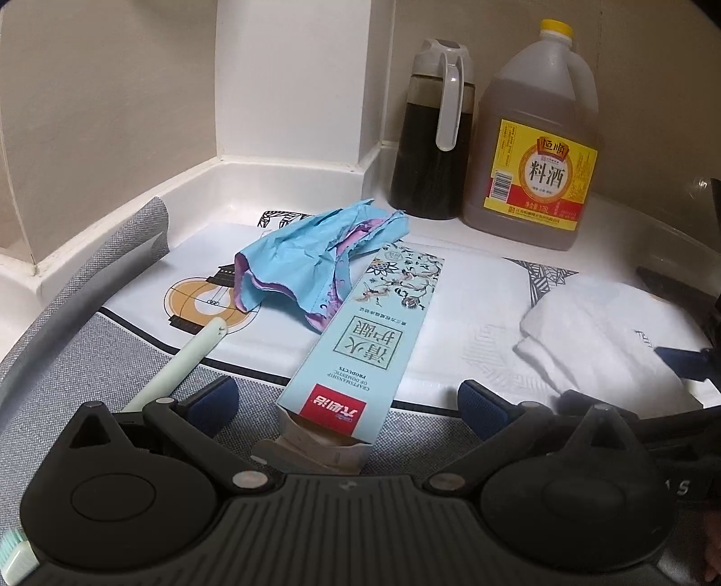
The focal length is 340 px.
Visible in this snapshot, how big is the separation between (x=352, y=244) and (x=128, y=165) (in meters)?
0.181

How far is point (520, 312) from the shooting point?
8.12 inches

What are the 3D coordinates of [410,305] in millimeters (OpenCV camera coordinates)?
(29, 0, 168)

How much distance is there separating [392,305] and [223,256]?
5.86 inches

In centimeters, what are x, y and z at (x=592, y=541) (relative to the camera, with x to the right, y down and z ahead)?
(4.0, 3.9, 3.4)

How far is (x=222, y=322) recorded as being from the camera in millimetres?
184

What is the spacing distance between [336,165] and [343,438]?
0.843ft

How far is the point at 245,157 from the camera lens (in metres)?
0.304

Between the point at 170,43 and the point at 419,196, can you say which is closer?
the point at 170,43

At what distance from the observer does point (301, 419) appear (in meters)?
0.121

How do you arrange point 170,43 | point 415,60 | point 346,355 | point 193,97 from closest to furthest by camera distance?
1. point 346,355
2. point 170,43
3. point 193,97
4. point 415,60

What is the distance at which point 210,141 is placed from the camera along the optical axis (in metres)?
0.286

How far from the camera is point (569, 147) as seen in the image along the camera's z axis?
257 mm

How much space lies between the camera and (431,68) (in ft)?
0.867

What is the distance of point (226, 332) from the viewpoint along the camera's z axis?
182mm

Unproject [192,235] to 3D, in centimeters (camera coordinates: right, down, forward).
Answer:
(-14.1, -6.1, 26.7)

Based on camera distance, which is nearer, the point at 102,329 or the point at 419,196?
the point at 102,329

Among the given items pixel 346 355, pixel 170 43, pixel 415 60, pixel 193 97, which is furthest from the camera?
pixel 415 60

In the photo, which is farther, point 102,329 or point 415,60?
point 415,60

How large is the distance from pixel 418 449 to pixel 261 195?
279 mm

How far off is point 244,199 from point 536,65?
1.094ft

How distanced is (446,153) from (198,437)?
1.063 feet

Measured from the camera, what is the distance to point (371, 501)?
0.179 ft
